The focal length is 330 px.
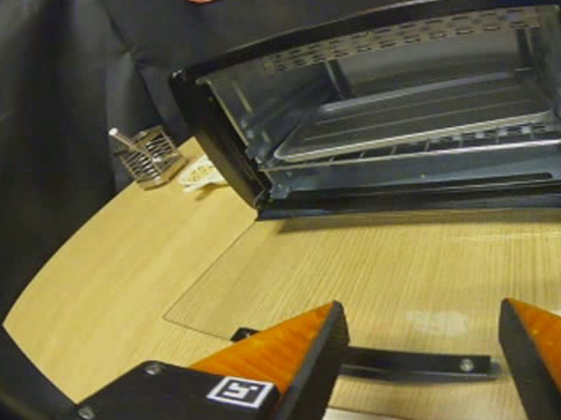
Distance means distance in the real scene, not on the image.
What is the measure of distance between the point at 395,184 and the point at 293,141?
0.150 m

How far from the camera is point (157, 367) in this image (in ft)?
0.289

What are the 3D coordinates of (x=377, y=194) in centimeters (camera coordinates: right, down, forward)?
(9.0, -1.4, 29.5)

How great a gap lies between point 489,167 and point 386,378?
20.3cm

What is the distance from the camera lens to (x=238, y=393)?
7.8 cm

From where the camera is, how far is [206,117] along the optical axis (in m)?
0.319

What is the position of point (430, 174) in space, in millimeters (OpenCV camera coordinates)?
(139, -34, 281)

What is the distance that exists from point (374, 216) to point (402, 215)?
0.028 metres

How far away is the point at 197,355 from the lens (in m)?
0.268

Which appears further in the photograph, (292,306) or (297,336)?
(292,306)

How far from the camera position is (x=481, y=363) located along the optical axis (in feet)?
0.446

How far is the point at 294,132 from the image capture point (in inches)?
16.40

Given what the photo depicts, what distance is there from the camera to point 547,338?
0.078 meters

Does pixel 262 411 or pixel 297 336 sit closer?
pixel 262 411

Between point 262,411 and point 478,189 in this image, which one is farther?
point 478,189

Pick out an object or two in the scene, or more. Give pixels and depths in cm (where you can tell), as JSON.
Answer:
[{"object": "pale packet", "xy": [202, 175]}, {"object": "door handle", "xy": [413, 362], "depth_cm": 16.3}, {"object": "black toaster oven", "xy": [437, 94]}, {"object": "little wire basket", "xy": [146, 154]}]

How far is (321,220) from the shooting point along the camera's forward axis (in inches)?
13.42

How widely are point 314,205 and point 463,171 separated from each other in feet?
0.487
